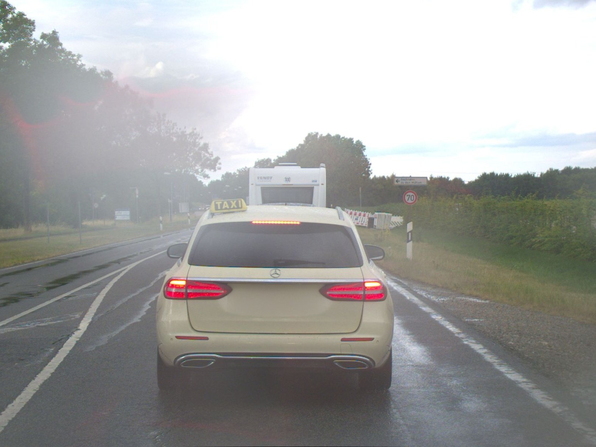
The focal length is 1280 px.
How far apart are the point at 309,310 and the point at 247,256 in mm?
585

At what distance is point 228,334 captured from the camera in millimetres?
9024

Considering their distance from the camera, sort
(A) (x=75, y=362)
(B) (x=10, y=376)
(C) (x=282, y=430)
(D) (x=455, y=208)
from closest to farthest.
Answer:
(C) (x=282, y=430), (B) (x=10, y=376), (A) (x=75, y=362), (D) (x=455, y=208)

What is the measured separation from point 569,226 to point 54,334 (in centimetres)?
2418

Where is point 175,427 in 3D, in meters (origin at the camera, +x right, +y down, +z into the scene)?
(-0.83, 1.37, 8.65)

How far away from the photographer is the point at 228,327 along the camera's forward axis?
29.5ft

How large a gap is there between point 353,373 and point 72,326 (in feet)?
23.8

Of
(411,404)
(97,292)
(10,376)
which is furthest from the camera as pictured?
(97,292)

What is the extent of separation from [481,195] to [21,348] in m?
42.7

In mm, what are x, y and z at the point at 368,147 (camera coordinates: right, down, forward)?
(2934, -3151, 53165)

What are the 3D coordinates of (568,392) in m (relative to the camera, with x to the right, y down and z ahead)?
(2.23, 1.39, 10.57)

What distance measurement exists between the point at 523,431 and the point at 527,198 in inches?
1401

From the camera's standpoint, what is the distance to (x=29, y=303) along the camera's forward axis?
1984cm

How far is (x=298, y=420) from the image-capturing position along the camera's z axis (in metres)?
8.93

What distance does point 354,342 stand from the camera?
9.00m

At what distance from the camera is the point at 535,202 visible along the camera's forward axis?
4130 cm

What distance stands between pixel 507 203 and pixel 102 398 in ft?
125

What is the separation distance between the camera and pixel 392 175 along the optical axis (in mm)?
53103

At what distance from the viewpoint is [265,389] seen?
903cm

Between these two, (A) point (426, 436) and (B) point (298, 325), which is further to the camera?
(B) point (298, 325)

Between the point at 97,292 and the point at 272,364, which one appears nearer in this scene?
the point at 272,364

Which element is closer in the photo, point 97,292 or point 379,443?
point 379,443

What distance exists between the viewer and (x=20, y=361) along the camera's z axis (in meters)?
12.1
